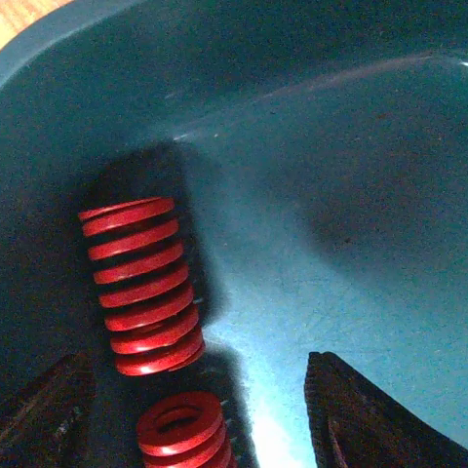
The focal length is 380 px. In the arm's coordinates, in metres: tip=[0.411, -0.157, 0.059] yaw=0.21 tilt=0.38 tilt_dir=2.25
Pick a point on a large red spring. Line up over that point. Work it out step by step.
Large red spring: pixel (136, 249)
Going straight down, the gripper lands at: (218, 321)
Offset right in the image ≈ -0.019 m
Offset up in the image ≈ 0.029 m
Image right, in the arm's axes = (cos(yaw), sin(yaw)) = (cos(0.21), sin(0.21)) = (0.978, 0.208)
Image up, in the arm's axes = (-sin(yaw), cos(yaw)) = (-0.208, 0.978)
Move = offset right · image right + offset up · image up = -0.019 · (0.978, 0.208) + 0.029 · (-0.208, 0.978) = (-0.025, 0.024) m
Target = tip + move = (0.411, -0.157) + (-0.025, 0.024) = (0.386, -0.133) m
Distance to move = √((-0.025)² + 0.024²) = 0.035 m
Lined up before moving (within 0.02 m)? 0.035 ≥ 0.02, so no
